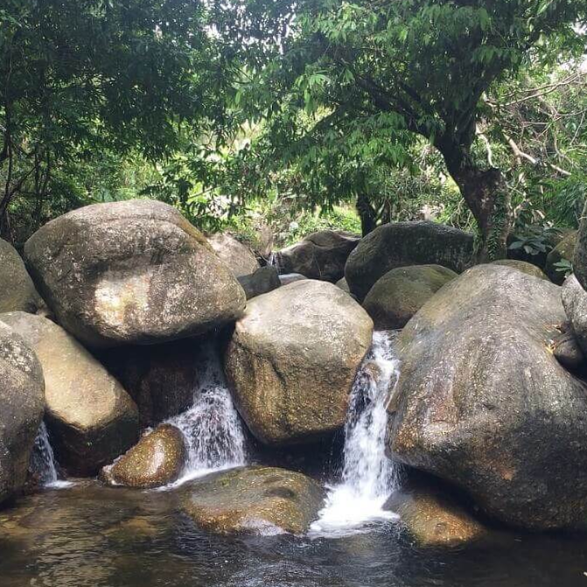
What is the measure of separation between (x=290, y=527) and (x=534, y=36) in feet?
24.8

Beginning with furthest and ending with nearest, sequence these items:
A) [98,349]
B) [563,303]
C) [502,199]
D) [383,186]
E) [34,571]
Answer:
1. [383,186]
2. [502,199]
3. [98,349]
4. [563,303]
5. [34,571]

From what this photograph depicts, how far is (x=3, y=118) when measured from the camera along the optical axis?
40.6 ft

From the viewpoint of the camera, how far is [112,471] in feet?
27.7

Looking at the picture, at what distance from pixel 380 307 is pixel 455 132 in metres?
3.11

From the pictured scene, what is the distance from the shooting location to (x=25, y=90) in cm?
1139

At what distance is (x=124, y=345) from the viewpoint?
9.47 m

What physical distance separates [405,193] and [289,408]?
934 cm

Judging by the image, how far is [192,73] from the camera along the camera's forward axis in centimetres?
1187

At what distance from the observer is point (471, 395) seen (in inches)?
274

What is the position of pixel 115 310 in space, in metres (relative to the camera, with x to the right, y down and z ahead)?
(-2.25, 0.21, 8.59)

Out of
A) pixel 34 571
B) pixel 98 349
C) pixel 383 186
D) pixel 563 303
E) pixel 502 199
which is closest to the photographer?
pixel 34 571

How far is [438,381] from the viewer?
7356mm

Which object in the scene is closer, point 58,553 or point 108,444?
point 58,553

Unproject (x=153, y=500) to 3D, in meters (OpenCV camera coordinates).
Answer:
(-1.62, 2.40, 7.85)

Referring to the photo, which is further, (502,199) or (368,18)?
(502,199)

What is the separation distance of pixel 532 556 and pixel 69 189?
10.7m

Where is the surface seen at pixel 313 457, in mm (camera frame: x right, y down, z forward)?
(258, 2118, 8786)

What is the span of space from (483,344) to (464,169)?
4.87 m

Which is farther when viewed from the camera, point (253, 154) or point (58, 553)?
point (253, 154)

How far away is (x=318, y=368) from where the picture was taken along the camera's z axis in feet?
27.2

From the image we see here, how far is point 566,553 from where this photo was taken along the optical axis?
653 centimetres

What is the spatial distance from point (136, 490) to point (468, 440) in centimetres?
401
